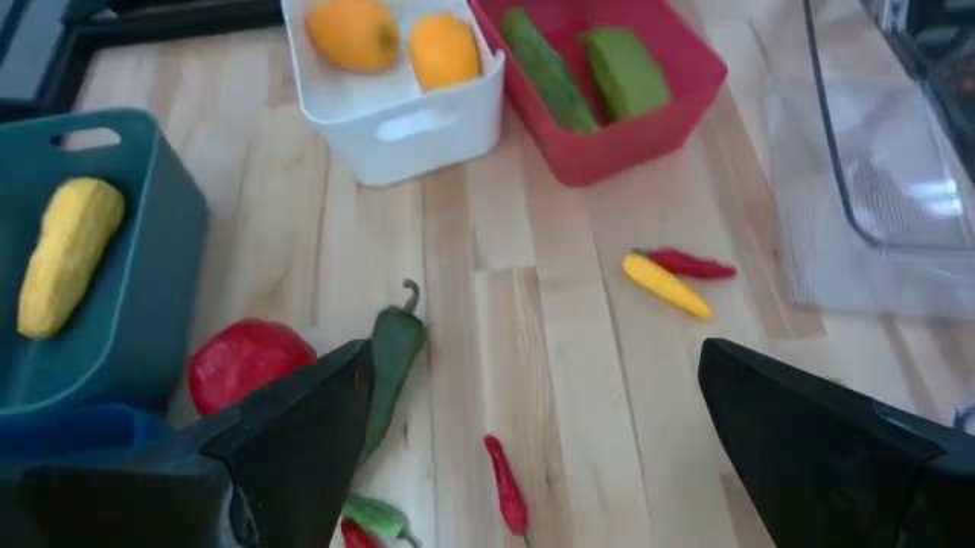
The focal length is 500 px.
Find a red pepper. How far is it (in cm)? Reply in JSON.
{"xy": [686, 265], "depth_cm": 32.8}
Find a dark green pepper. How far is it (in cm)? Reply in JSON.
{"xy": [398, 328], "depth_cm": 30.0}
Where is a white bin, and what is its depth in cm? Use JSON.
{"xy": [401, 130], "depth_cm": 33.7}
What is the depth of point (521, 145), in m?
0.40
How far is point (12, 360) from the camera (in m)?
0.33
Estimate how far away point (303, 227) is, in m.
0.38
